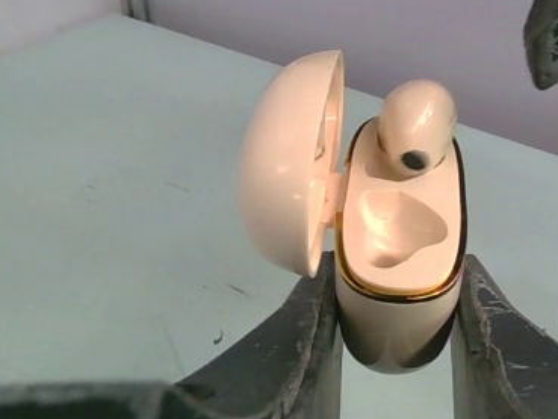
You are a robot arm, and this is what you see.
**Does point (x=130, y=185) appear deeper in the image than point (x=170, y=79)?**
nope

**Does point (x=413, y=179) appear deeper in the image than point (x=507, y=47)?**
nope

**Does point (x=68, y=156) appear deeper in the image than point (x=147, y=37)?**
nope

**How much is the distance from point (x=413, y=179) to point (x=100, y=112)?**
61.8 centimeters

**camera to point (x=100, y=112) distance pls**
69.7 centimeters

**What's the distance between point (x=130, y=185) and point (x=68, y=156)?**
7.6 centimeters

